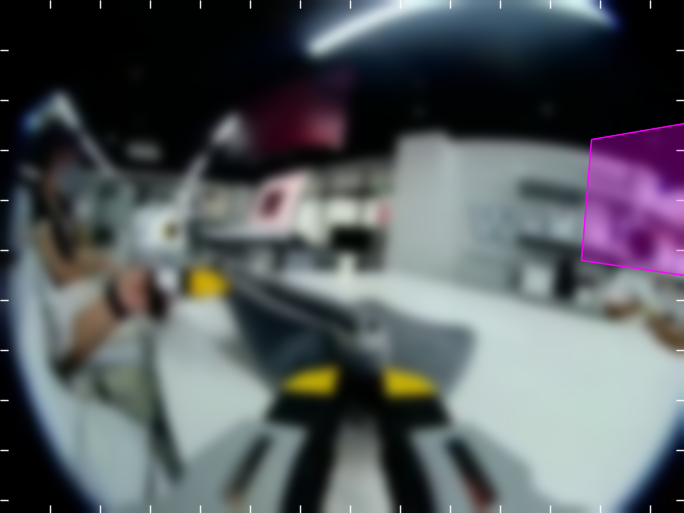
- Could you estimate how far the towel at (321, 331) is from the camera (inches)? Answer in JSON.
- {"result_in": 5.7}
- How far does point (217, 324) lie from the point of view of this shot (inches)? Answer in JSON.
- {"result_in": 10.9}
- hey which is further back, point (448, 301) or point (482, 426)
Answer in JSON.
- {"result": "point (448, 301)"}
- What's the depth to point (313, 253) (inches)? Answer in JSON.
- {"result_in": 96.2}
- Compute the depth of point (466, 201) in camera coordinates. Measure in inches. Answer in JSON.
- {"result_in": 100.9}
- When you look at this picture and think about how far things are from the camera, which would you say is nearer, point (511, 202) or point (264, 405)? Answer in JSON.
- {"result": "point (264, 405)"}
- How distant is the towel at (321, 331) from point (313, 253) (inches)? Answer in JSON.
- {"result_in": 92.4}
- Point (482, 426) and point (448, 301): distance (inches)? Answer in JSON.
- {"result_in": 22.3}
